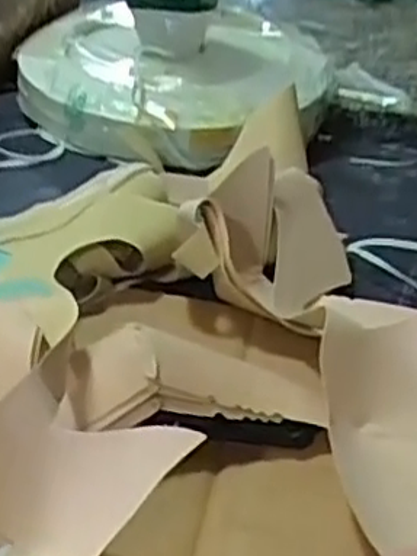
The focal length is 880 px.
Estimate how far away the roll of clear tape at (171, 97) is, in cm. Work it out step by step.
Edges: (18, 75), (328, 99)
True size ≈ 24.0 cm
Size in the image = √((328 − 18)² + (99 − 75)²) = 311 px
Distance from the camera = focal length × true size ÷ size in the image = 880 × 24.0 ÷ 311 = 67.9 cm
